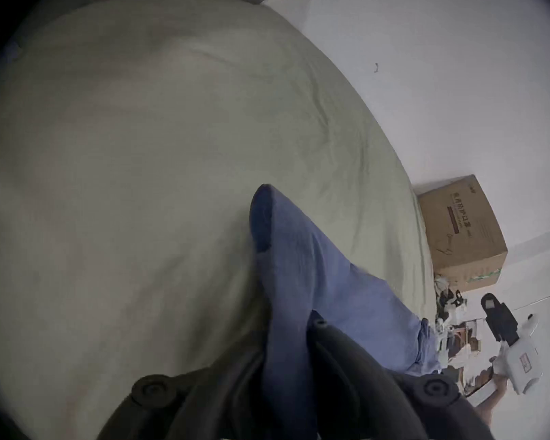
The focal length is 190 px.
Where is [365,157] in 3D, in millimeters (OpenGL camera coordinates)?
(191, 138, -376)

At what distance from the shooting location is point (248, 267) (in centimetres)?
11.8

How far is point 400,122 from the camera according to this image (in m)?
0.809

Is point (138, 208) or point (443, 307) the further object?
point (443, 307)

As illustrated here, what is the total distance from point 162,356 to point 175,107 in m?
0.155

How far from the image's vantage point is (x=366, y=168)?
35.2 cm

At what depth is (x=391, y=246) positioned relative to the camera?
32.2cm

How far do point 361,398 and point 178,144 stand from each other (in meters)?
0.155

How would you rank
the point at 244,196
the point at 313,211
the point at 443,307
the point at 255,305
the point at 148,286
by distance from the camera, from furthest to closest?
the point at 443,307
the point at 313,211
the point at 244,196
the point at 255,305
the point at 148,286

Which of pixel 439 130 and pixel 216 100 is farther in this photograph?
pixel 439 130

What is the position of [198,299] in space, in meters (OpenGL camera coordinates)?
(-0.041, -0.041, -0.091)

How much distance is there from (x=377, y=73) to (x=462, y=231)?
98.3 centimetres

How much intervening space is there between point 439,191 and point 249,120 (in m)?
1.442

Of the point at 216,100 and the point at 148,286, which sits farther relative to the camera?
the point at 216,100

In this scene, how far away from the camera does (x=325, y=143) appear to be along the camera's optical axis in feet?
0.830

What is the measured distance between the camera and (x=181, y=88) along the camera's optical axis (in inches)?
4.84

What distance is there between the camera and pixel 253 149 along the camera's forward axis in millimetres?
155

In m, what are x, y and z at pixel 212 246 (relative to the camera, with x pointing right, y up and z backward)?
(-0.036, -0.015, -0.107)

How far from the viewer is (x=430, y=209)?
1.013m

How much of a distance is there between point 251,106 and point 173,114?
3.31 inches

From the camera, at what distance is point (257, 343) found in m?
0.072

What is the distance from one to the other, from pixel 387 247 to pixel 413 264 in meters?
0.243

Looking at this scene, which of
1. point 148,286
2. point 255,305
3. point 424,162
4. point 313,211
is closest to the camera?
point 148,286
